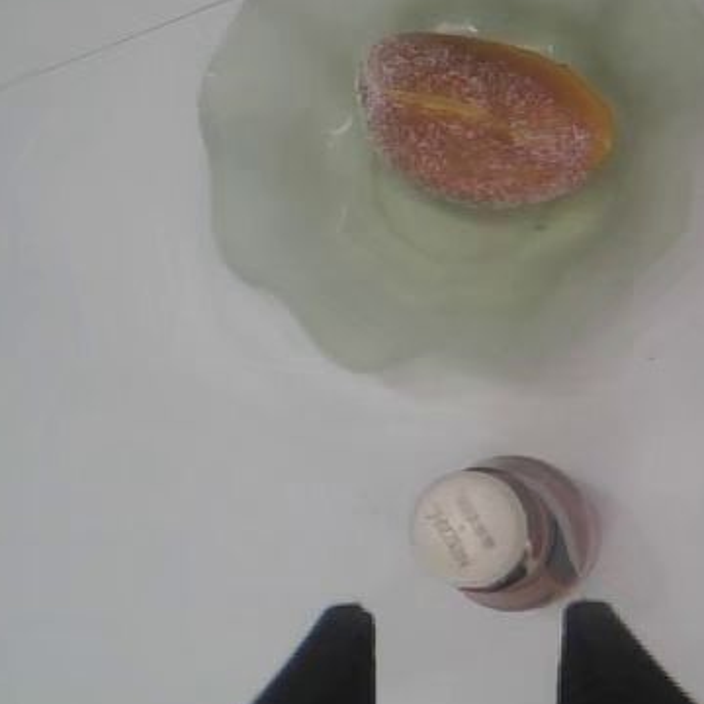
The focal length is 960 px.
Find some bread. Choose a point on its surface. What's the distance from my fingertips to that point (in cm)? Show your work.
Where the fingertips would meet: pixel (465, 673), depth ≈ 12.0 cm
Bread: pixel (487, 124), depth ≈ 38.7 cm
Ahead = object depth - fingertip depth = 38.7 - 12.0 = 26.7 cm
Right of the fingertips ≈ 1.4 cm
Down from the fingertips ≈ -15.0 cm
Total distance = √(ahead² + right² + down²) = √(26.7² + 1.4² + (-15.0)²) = 30.7 cm
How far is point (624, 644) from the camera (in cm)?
10.6
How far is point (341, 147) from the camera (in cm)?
45.9
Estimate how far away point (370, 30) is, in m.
0.448
